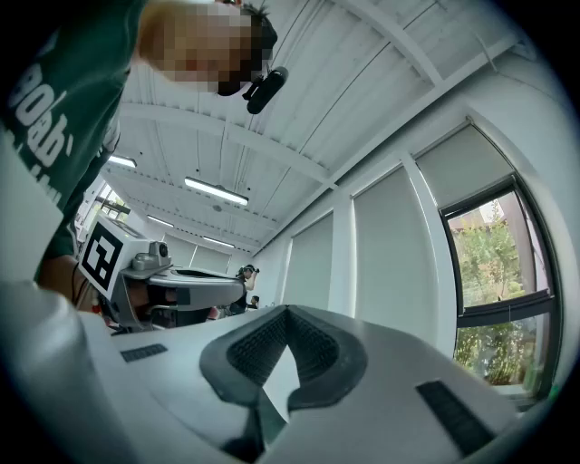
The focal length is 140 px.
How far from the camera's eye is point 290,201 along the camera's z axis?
2.295m

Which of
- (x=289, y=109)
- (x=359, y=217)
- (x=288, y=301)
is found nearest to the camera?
(x=289, y=109)

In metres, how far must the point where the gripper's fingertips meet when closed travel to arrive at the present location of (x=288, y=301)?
2.332

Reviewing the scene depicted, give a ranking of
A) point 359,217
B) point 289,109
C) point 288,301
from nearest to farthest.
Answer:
point 289,109 < point 359,217 < point 288,301

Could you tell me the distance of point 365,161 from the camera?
1308mm

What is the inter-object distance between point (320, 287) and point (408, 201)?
1320 mm

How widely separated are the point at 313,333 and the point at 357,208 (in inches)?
63.48

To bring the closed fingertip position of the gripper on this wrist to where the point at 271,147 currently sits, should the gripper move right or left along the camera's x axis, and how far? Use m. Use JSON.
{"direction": "left", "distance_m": 0.213}

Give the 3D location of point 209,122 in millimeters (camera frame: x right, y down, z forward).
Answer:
(-858, -1159, 1067)

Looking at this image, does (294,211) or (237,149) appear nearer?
(237,149)

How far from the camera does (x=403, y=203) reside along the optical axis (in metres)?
0.962

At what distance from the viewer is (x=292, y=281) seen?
227.9 cm

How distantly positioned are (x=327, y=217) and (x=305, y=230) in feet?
1.853

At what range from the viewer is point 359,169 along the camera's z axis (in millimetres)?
1374

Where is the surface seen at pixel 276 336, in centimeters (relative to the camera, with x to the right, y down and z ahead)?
(-1.1, 7.5, 8.6)

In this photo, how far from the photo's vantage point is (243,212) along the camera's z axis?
2680 mm

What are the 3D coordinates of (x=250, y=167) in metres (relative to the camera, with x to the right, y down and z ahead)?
(-0.565, -0.908, 1.714)

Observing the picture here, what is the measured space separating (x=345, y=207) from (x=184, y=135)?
218.2 centimetres

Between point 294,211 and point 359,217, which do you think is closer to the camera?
point 359,217

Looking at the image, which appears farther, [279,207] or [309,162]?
[279,207]

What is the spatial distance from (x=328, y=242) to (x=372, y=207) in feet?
2.314

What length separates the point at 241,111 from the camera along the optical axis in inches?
40.46

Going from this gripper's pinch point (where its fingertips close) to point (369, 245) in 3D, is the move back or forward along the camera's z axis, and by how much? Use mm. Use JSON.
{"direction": "forward", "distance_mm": 1094}

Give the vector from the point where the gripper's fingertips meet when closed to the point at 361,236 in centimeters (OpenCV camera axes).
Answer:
(71.4, -3.0, 121.1)

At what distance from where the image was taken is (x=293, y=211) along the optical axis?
7.757 feet

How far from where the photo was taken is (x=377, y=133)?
0.956 metres

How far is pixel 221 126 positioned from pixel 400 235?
1.965 meters
